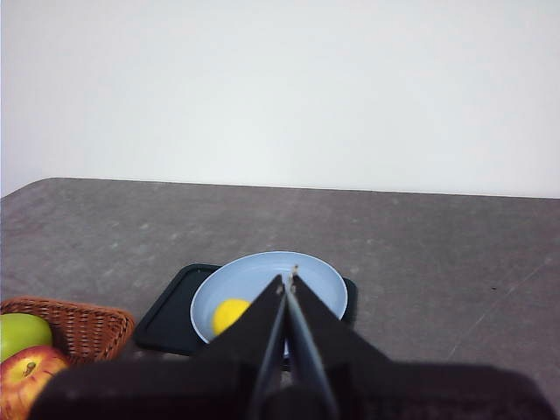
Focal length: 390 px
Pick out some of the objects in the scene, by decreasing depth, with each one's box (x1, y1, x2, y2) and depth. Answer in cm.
1. light blue plate: [190, 251, 347, 343], 55.8 cm
2. black tray: [133, 264, 357, 355], 50.4 cm
3. brown wicker basket: [0, 296, 134, 365], 46.1 cm
4. green apple: [0, 313, 52, 361], 42.1 cm
5. red apple: [0, 345, 69, 420], 36.2 cm

